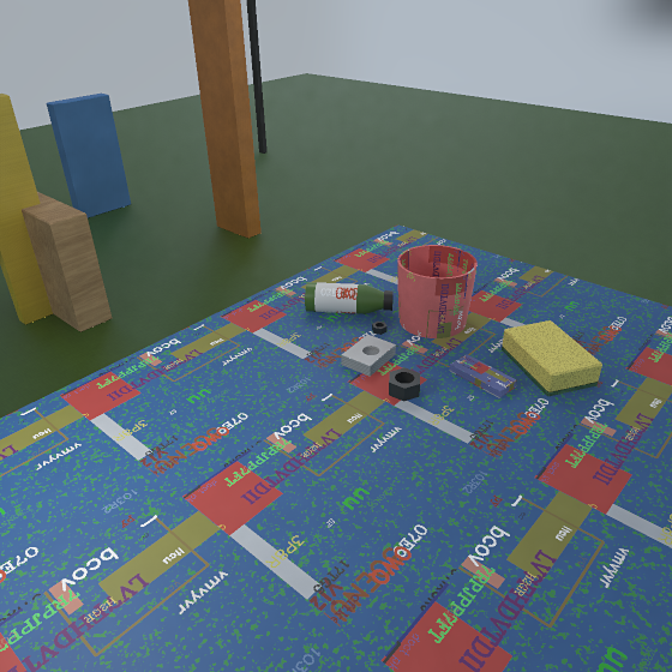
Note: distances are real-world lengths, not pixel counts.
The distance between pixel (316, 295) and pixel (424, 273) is 169mm.
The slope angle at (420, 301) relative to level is 86°.
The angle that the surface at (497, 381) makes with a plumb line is 89°.
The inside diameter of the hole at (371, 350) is 23mm.
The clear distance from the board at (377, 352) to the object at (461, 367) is 79mm.
